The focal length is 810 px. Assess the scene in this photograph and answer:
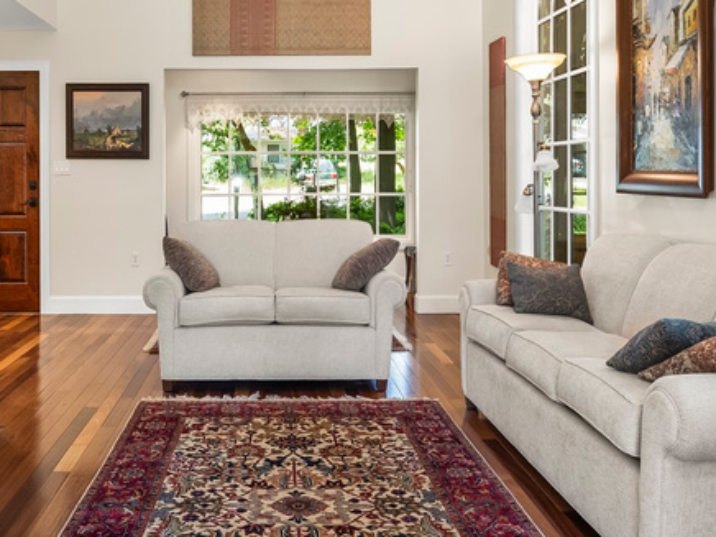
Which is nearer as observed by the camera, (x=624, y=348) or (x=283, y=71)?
(x=624, y=348)

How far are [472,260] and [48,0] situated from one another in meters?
3.95

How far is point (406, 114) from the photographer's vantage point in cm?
729

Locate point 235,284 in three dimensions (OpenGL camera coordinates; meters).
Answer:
(-0.74, -0.09, -4.83)

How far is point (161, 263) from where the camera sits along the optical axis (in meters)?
6.59

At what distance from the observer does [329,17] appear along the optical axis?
643 cm

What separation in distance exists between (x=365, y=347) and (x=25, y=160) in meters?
3.56

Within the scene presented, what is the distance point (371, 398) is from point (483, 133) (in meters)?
3.05

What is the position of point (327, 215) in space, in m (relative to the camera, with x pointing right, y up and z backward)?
(-0.30, 0.50, -7.47)

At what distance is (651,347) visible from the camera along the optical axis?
2629mm

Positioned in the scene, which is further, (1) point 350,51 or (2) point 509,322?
(1) point 350,51

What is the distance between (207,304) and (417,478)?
1651mm

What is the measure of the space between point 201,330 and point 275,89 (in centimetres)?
342

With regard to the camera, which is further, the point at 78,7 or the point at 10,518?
the point at 78,7

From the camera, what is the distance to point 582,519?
2912 mm

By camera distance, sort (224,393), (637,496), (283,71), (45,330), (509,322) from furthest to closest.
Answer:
(283,71) → (45,330) → (224,393) → (509,322) → (637,496)

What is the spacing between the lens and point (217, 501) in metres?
2.88

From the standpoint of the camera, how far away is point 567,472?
110 inches

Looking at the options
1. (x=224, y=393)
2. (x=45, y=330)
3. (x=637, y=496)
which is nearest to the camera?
(x=637, y=496)

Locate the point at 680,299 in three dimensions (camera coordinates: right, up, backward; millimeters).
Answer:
(1187, -99, -3213)

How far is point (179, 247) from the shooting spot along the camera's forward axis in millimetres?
4508

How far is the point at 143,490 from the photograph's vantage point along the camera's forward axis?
2.95 metres

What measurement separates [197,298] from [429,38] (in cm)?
332
